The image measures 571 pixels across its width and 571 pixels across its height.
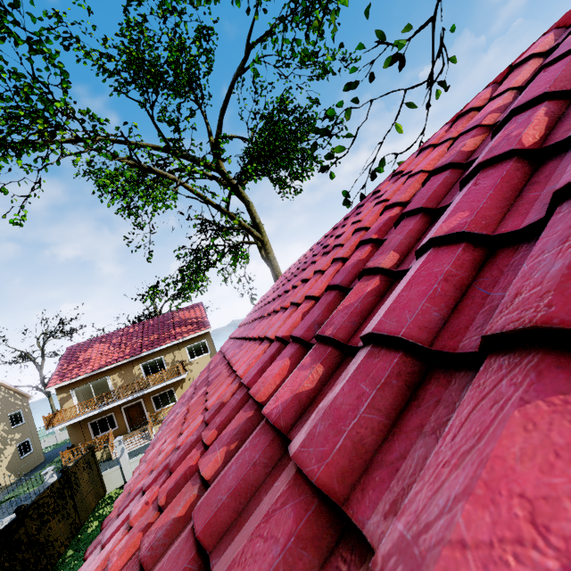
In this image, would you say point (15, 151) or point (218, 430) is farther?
point (15, 151)

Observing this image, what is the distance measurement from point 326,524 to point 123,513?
3.33 m

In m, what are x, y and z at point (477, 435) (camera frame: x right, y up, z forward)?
(0.33, -0.26, 0.49)

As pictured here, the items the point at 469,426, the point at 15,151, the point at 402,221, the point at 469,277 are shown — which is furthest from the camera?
the point at 15,151

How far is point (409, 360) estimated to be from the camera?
875mm

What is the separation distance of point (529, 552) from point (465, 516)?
0.07 metres

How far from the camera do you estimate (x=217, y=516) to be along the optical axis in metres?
1.17

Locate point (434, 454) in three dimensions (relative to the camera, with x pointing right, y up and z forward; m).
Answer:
(0.28, -0.32, 0.55)

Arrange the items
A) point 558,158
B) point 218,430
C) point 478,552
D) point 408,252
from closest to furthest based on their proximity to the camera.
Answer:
point 478,552
point 558,158
point 408,252
point 218,430

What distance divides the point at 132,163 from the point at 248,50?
45.0ft

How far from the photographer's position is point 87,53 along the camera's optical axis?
647 inches

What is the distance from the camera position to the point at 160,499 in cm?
208

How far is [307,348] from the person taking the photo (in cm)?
191

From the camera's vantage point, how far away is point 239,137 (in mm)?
24828

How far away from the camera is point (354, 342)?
1.34 m

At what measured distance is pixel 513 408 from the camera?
1.52 feet

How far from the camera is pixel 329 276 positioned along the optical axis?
8.84ft

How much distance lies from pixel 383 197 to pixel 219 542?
308 cm

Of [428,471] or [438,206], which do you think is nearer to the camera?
[428,471]

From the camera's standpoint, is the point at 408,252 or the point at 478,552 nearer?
the point at 478,552

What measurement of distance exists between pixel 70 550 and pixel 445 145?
16.8 meters

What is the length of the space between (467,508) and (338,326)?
105 centimetres

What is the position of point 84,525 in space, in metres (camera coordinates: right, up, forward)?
(-8.66, -10.31, 12.29)
